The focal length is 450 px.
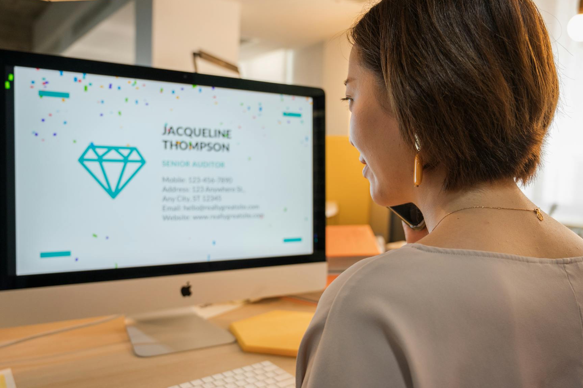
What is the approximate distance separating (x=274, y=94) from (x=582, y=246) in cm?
62

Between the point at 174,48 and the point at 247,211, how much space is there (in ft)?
11.8

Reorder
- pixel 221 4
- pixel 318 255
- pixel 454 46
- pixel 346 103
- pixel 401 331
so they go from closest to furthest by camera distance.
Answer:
pixel 401 331 → pixel 454 46 → pixel 346 103 → pixel 318 255 → pixel 221 4

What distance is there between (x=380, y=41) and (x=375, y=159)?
0.49 feet

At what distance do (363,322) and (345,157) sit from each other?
1357mm

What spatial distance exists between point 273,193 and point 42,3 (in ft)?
20.9

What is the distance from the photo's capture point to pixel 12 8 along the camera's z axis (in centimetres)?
610

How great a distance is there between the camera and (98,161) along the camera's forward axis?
0.78 meters

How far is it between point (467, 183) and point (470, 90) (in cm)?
11

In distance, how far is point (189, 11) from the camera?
13.7 feet

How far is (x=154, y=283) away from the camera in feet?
2.72

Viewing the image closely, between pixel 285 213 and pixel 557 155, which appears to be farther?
pixel 557 155

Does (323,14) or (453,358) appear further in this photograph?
(323,14)

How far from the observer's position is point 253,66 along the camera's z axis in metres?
7.31

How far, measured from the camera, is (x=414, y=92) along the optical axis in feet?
1.68

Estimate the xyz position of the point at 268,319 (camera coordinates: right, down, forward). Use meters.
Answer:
(-0.05, 0.27, 0.94)

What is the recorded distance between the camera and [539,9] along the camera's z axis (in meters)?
0.61

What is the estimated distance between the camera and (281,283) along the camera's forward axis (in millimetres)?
951

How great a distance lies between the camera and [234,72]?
5.59ft

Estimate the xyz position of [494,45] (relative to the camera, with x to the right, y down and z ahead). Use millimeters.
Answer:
(230, -168, 502)

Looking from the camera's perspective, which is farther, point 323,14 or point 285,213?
point 323,14

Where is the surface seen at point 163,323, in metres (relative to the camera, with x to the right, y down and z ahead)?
(-0.27, 0.27, 0.94)

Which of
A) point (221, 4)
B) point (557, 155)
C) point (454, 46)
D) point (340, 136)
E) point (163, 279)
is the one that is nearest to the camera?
point (454, 46)
